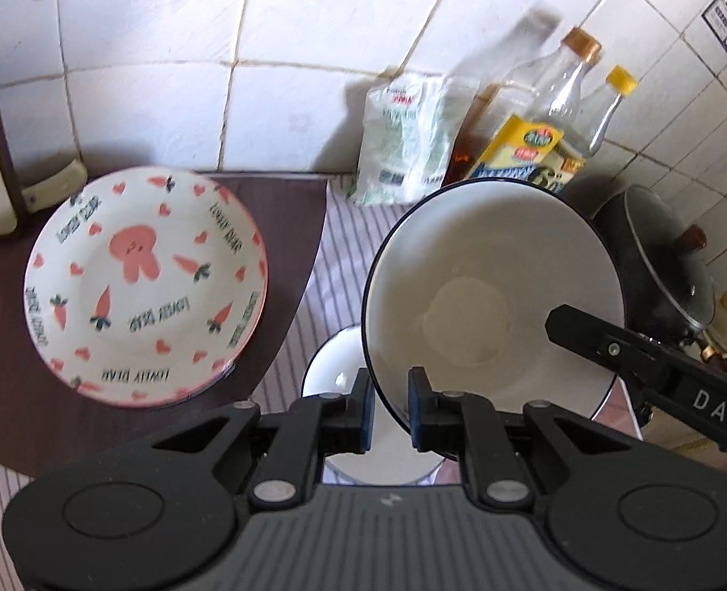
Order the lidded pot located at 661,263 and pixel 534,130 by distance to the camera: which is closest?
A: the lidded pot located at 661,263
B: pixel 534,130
B: pixel 534,130

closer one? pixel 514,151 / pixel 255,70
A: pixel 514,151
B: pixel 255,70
B: pixel 255,70

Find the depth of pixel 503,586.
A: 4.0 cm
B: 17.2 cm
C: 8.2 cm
A: 4.0 cm

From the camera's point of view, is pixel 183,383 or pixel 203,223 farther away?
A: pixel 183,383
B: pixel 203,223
B: pixel 203,223

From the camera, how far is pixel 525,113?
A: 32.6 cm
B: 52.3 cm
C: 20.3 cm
A: 32.6 cm

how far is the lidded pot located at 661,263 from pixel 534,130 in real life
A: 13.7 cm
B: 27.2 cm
B: 27.2 cm

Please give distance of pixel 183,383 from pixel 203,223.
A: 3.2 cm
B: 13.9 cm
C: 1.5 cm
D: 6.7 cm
B: 13.9 cm

